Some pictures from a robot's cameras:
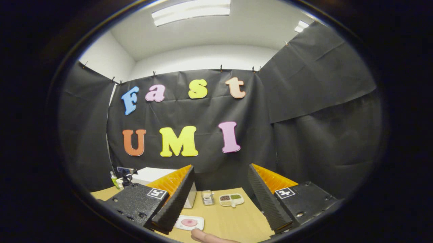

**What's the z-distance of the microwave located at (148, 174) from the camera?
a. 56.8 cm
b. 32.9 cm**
a

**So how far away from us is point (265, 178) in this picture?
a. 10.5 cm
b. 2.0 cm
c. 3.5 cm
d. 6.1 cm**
a

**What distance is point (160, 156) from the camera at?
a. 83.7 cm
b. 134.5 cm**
a

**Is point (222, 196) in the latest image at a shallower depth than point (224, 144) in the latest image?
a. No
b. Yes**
b

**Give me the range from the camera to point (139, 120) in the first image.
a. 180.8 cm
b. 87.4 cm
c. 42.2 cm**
b

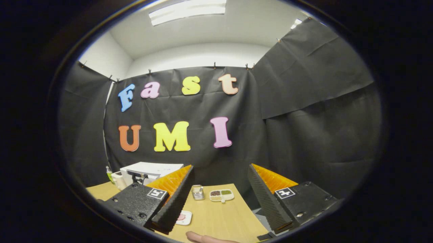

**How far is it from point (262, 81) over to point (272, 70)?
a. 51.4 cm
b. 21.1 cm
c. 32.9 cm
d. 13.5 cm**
b

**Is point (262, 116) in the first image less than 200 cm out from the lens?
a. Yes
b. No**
a

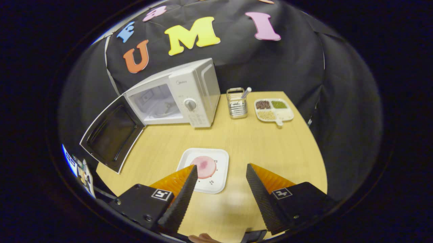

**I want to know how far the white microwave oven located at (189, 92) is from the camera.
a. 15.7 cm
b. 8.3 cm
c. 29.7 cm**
c

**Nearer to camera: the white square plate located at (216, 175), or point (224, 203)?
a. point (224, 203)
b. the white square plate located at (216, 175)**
a

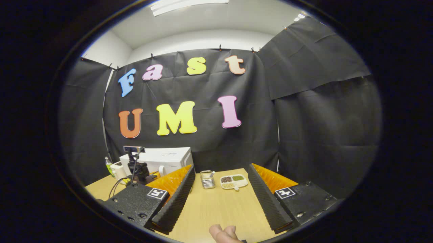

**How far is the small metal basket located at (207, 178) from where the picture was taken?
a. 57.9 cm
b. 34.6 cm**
a

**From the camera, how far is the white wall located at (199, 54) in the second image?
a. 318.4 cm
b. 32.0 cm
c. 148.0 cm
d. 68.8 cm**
c

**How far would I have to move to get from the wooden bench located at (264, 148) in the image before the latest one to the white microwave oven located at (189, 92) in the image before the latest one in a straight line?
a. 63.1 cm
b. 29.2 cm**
b

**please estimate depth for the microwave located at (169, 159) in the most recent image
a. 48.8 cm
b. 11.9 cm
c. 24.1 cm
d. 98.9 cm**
a

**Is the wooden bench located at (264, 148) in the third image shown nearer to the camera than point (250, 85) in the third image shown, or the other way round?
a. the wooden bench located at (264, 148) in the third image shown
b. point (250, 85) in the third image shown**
a

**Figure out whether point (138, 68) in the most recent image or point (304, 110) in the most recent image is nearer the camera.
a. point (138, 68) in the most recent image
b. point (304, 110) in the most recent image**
b

